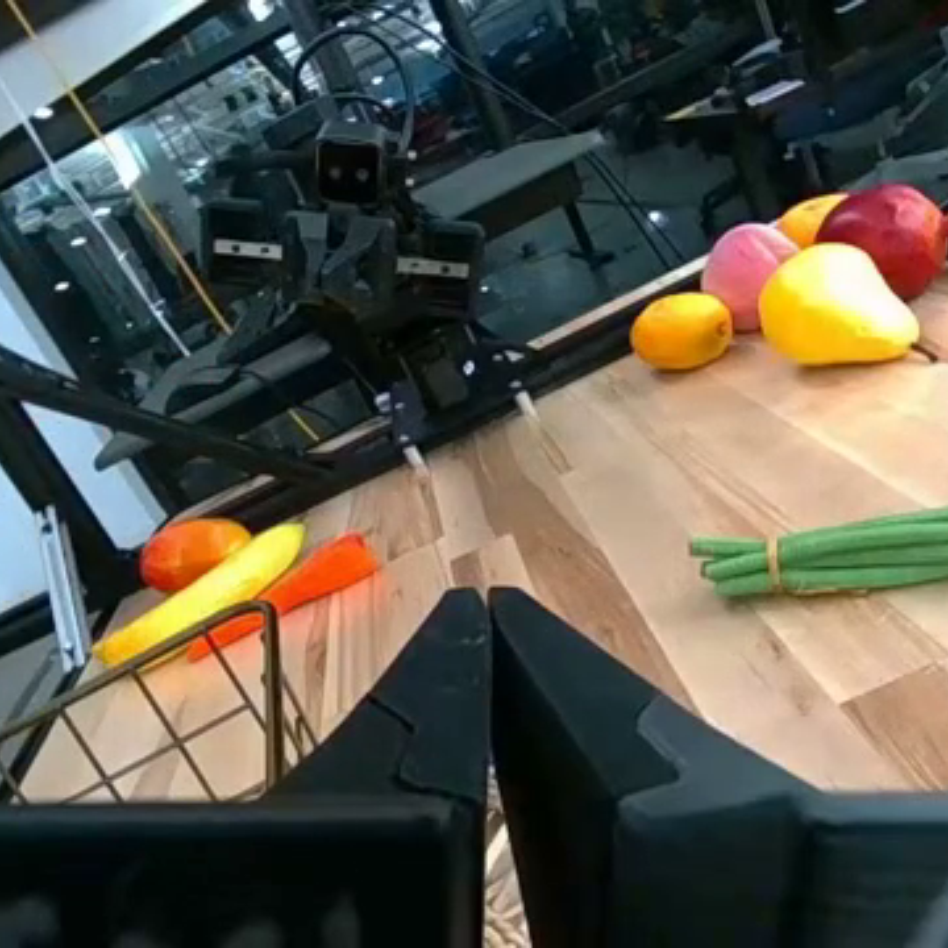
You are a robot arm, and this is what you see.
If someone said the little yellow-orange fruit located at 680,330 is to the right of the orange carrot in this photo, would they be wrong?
No

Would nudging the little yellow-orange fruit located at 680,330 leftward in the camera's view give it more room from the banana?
No

